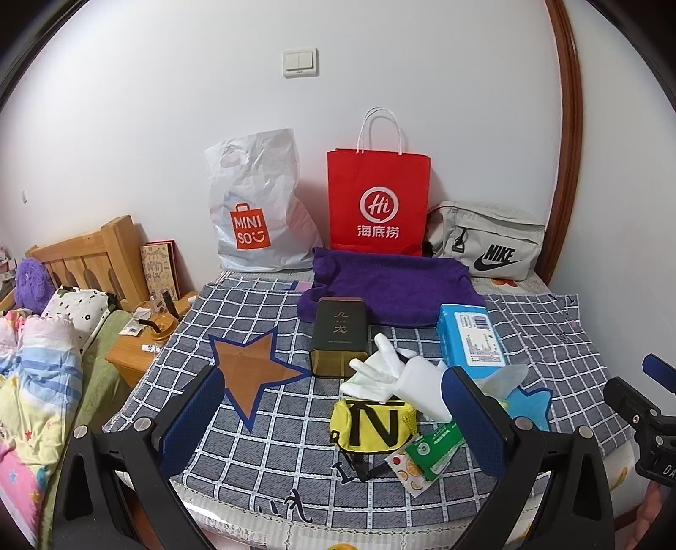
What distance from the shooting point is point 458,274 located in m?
0.542

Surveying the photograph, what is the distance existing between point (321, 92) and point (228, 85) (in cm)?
26.0

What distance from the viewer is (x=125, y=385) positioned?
62.3 centimetres

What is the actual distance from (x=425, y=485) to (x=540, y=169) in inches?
33.39

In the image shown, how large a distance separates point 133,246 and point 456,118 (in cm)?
109.3

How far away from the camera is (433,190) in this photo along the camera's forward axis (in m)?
0.624

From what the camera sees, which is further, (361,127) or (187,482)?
(361,127)

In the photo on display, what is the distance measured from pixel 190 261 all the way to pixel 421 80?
0.901m

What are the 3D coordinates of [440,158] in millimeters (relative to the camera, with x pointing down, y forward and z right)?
(-355, 572, 278)

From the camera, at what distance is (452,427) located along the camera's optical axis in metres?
0.276

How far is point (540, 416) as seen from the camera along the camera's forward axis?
10.36 inches

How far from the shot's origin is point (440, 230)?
593 mm

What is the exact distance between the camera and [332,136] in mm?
566

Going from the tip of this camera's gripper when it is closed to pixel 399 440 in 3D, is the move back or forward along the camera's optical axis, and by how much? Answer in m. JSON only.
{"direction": "forward", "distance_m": 0.135}

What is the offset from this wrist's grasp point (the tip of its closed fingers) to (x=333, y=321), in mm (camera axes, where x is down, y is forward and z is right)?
(5, 247, 0)

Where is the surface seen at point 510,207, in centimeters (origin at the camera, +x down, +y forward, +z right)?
(-25.3, 60.4, 51.9)

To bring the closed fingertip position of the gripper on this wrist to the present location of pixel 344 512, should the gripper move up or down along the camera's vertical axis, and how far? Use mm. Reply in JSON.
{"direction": "down", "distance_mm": 199}

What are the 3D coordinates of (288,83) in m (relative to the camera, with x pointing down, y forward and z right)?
(-0.529, 0.487, -0.113)

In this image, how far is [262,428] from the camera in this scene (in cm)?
29.4

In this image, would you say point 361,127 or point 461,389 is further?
point 361,127

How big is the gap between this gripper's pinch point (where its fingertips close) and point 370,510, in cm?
21.7

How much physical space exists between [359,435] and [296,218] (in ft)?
1.411

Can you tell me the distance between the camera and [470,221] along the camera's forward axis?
0.543m

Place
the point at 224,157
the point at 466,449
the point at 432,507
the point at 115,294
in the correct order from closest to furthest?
the point at 432,507, the point at 466,449, the point at 224,157, the point at 115,294

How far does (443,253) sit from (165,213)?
858 millimetres

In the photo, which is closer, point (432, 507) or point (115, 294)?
point (432, 507)

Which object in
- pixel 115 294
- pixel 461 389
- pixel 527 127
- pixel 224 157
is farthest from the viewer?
pixel 115 294
